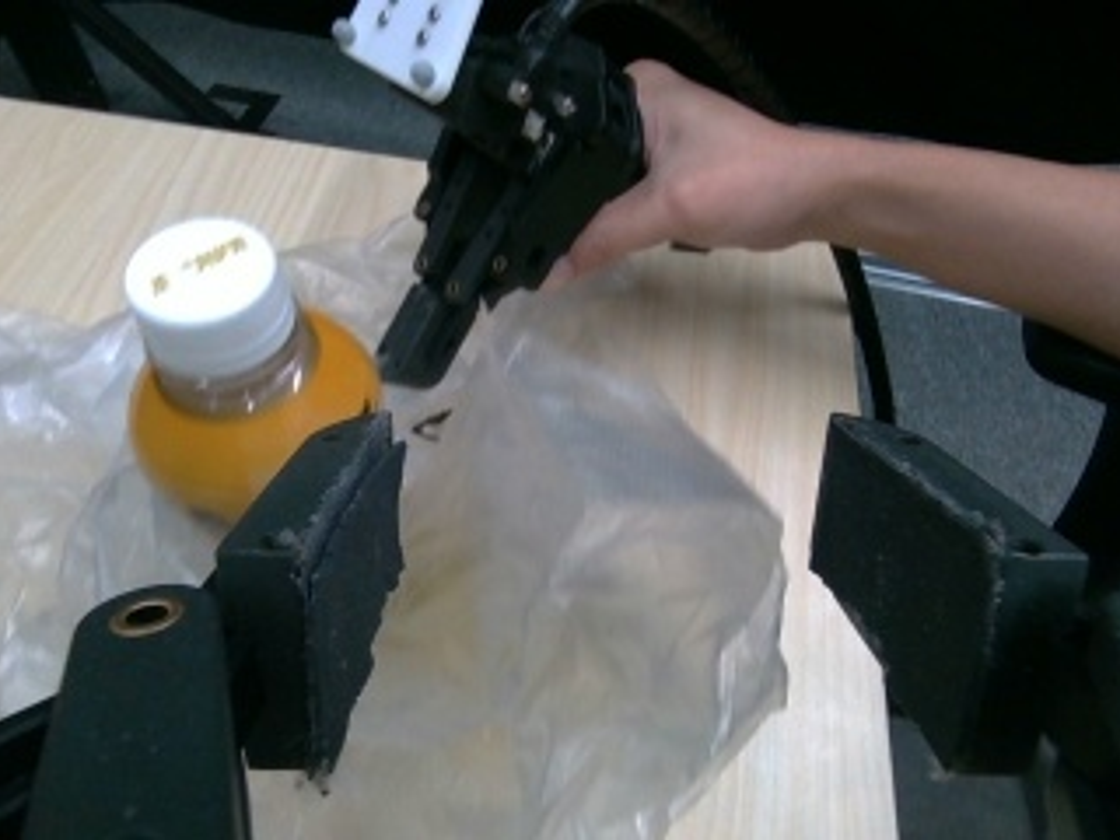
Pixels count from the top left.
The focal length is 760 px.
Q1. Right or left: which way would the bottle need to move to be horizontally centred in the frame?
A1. right

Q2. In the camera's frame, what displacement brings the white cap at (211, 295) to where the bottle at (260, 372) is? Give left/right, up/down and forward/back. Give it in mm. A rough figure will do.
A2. right by 5, then down by 14, then forward by 13

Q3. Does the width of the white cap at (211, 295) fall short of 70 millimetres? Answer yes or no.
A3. Yes

